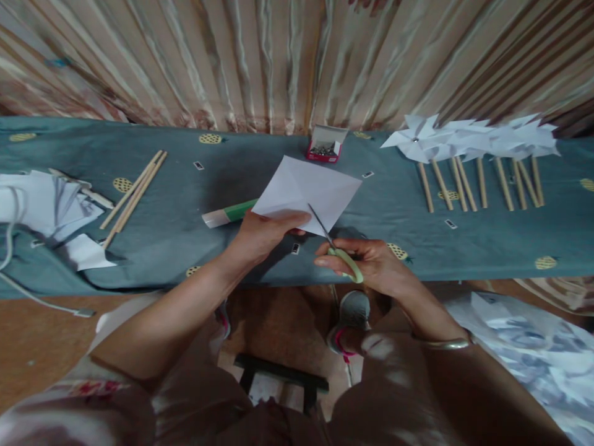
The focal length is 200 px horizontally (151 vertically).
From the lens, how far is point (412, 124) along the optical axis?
1.304 ft

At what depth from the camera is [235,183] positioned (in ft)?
1.083

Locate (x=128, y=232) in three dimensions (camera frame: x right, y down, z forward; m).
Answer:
(-0.252, 0.018, 0.276)

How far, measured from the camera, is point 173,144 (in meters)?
0.340

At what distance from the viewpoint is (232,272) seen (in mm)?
202

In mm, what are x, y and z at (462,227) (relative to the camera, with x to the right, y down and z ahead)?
(279, 10, 360)

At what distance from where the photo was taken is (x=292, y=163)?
0.239 metres

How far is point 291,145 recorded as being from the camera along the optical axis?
1.223 feet

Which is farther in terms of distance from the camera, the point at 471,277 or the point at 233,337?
the point at 233,337

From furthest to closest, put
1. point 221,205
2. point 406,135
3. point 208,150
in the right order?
point 406,135
point 208,150
point 221,205

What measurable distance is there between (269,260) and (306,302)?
49.9 centimetres

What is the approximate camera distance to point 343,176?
0.242 metres

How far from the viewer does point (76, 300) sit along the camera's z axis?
609mm

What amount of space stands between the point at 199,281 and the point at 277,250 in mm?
128

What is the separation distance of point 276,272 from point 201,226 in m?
0.144

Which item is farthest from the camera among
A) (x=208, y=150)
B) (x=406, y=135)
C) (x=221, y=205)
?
(x=406, y=135)

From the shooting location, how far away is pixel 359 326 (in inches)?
22.94

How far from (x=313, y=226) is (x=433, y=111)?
0.714 metres

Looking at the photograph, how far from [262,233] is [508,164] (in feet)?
1.724

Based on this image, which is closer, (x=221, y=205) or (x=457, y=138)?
(x=221, y=205)

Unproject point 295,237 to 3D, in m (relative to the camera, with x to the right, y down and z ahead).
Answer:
(-0.004, 0.030, 0.305)

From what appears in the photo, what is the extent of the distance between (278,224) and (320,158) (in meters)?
0.225
